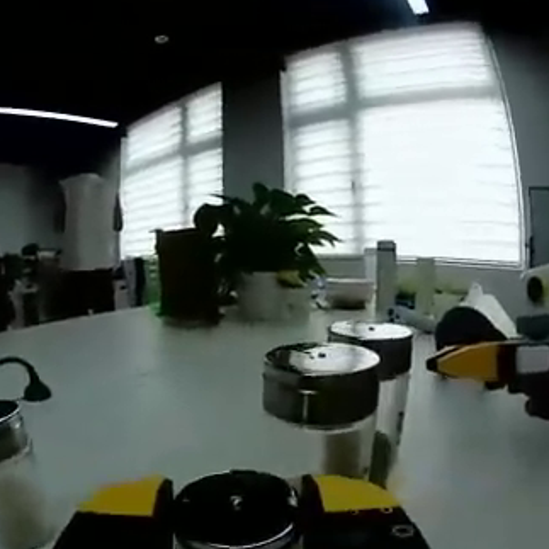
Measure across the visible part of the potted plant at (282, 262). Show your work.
True size: about 33.5 cm
Edges: (253, 198), (303, 309)
Size in pixels = sqrt((303 - 253)^2 + (309 - 198)^2) = 122 px
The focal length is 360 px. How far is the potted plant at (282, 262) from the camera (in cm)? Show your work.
Depth = focal length * true size / size in pixels = 360 * 33.5 / 122 = 98.9 cm
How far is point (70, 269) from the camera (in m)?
2.403
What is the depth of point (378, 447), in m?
0.203
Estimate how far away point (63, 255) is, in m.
2.398
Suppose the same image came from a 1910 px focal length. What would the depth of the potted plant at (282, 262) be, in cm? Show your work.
Depth = focal length * true size / size in pixels = 1910 * 33.5 / 122 = 524.5 cm
